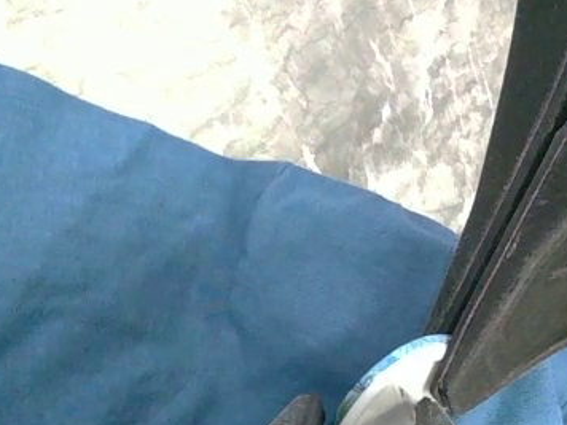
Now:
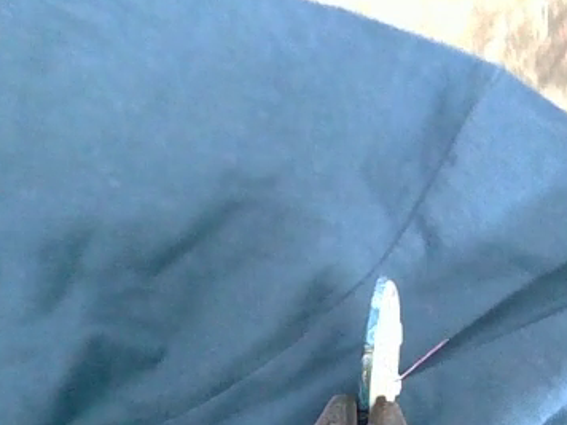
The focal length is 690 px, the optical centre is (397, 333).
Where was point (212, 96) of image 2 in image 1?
[15, 196]
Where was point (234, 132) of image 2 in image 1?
[44, 233]
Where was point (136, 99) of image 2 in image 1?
out of view
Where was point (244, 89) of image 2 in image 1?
[54, 187]
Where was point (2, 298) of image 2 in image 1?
out of view
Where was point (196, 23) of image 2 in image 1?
out of view
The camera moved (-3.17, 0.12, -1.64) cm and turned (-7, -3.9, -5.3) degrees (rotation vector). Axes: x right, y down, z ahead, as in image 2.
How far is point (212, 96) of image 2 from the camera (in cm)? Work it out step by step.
Match in image 1: (15, 196)
Lens distortion: small
Corrected for the turn = (15, 196) rotated by (7, 3.9, 5.3) degrees = (80, 79)
Shift in x = 80 - 212 = -132 px
Pixels from centre = 80 - 397 = -317 px
Depth = (focal length × move right - pixels from centre × move ahead) / shift = (690 × (-3.17) - (-317) × (-1.64)) / (-132) = (-2187.3 - 519.88) / (-132) = -2707.18 / (-132) = 20.5 cm
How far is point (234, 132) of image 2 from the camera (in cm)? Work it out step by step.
Match in image 1: (44, 233)
Lens distortion: small
Corrected for the turn = (44, 233) rotated by (7, 3.9, 5.3) degrees = (107, 119)
Shift in x = 107 - 234 = -127 px
Pixels from centre = 107 - 397 = -290 px
Depth = (focal length × move right - pixels from centre × move ahead) / shift = (690 × (-3.17) - (-290) × (-1.64)) / (-127) = (-2187.3 - 475.6) / (-127) = -2662.9 / (-127) = 21.0 cm
